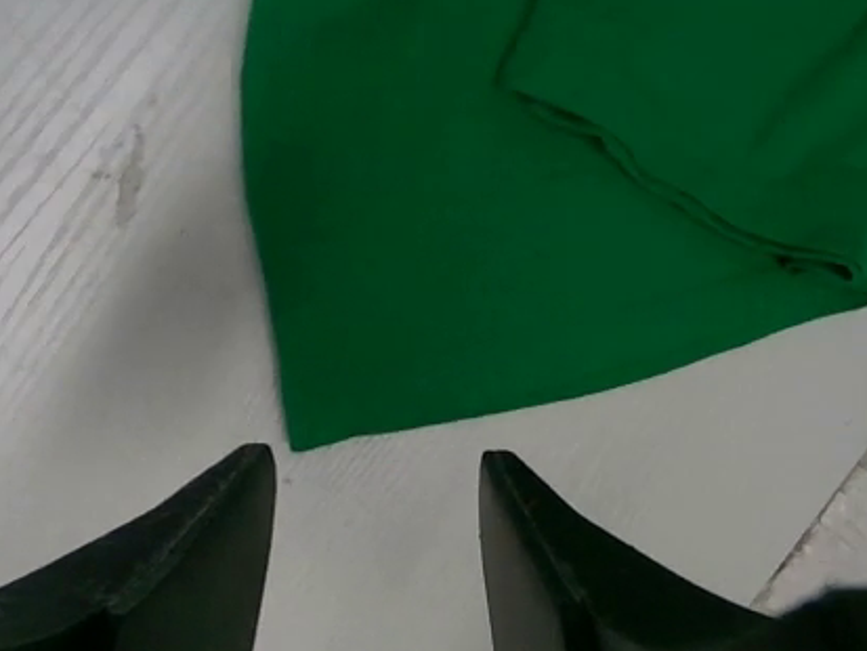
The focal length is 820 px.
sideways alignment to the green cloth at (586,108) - right by 6.3 cm
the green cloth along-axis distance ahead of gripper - 15.3 cm
